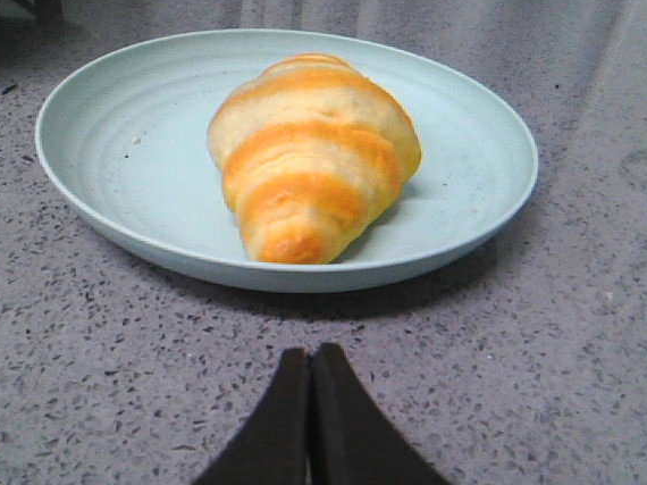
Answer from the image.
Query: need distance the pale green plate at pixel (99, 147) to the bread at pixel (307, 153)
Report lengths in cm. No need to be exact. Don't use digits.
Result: ten centimetres
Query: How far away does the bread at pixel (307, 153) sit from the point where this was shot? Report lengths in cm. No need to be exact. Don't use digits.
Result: nineteen centimetres
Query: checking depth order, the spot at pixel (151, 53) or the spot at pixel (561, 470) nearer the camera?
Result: the spot at pixel (561, 470)
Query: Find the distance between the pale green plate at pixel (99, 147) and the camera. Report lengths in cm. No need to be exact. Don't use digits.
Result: twenty-four centimetres
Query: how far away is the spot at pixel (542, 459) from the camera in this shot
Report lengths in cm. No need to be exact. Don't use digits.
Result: fifteen centimetres
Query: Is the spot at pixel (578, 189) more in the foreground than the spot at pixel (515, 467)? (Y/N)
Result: N
